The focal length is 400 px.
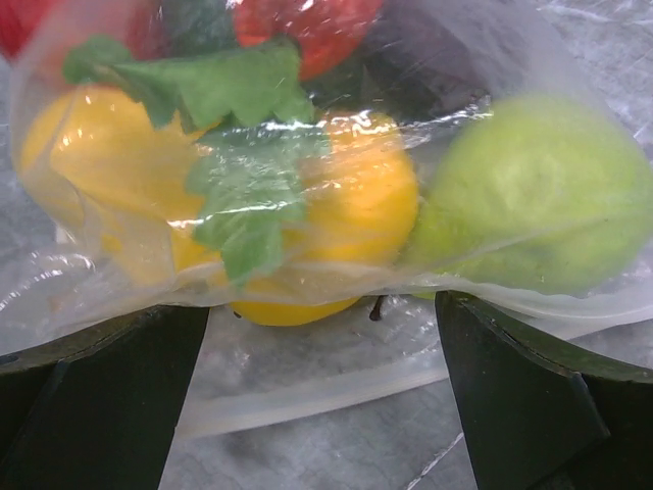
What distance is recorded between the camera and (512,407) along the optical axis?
8.7 cm

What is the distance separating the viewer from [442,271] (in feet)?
0.456

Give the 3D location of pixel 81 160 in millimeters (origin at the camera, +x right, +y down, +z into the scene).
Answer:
(-77, -25, 120)

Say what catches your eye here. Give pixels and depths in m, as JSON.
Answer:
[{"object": "fake food", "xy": [346, 205], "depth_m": 0.123}]

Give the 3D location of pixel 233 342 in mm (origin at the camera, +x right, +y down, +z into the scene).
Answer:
(-46, 45, 180)

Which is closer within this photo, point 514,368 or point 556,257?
point 514,368

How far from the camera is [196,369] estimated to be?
0.589 feet

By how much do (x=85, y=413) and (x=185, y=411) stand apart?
0.107m

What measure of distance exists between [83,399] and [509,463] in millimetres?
91

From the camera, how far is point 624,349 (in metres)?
0.163

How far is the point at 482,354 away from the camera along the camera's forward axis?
105 millimetres

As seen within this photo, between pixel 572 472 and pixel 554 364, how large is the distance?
1.8 centimetres

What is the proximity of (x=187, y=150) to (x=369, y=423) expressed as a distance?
0.128m

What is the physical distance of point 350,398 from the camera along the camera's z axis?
17.0 cm

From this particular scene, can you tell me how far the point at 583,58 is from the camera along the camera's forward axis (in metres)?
0.196

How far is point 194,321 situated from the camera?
0.447 feet

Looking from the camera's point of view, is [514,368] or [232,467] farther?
[232,467]

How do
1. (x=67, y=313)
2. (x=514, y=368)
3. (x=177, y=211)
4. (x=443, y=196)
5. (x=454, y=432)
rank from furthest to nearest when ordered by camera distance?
(x=67, y=313), (x=454, y=432), (x=443, y=196), (x=177, y=211), (x=514, y=368)
